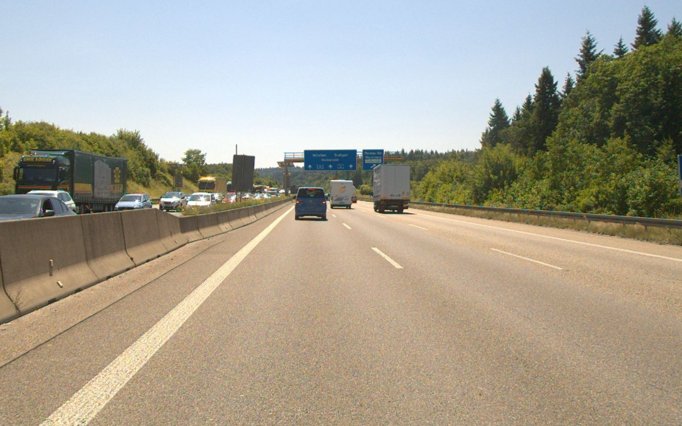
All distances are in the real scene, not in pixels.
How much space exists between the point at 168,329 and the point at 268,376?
8.16 ft

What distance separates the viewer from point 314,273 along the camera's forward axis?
47.4 ft

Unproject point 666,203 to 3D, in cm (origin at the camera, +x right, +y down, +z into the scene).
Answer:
(1628, -48, 3709)

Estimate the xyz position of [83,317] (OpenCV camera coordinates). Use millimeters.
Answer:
(-3189, 1242, 9030)

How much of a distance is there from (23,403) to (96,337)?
2507 millimetres

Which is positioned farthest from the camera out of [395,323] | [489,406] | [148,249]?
[148,249]

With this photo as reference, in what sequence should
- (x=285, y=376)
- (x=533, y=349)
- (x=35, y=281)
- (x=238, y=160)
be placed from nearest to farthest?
(x=285, y=376) < (x=533, y=349) < (x=35, y=281) < (x=238, y=160)

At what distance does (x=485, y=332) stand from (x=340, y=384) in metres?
2.95

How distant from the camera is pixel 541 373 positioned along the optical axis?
651 cm

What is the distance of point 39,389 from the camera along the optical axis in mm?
5755

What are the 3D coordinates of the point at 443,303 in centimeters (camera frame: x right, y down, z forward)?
(148, 124, 1061)

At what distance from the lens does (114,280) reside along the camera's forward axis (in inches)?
517

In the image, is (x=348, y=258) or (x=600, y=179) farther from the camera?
(x=600, y=179)

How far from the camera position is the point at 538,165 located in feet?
197

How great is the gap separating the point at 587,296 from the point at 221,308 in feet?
18.9

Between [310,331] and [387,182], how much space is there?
175 feet

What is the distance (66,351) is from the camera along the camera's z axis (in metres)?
7.11

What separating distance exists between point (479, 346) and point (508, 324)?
141cm

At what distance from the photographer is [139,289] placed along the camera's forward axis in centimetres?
1169

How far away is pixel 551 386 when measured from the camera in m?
6.07

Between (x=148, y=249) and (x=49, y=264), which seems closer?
(x=49, y=264)

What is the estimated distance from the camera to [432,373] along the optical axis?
6444 millimetres
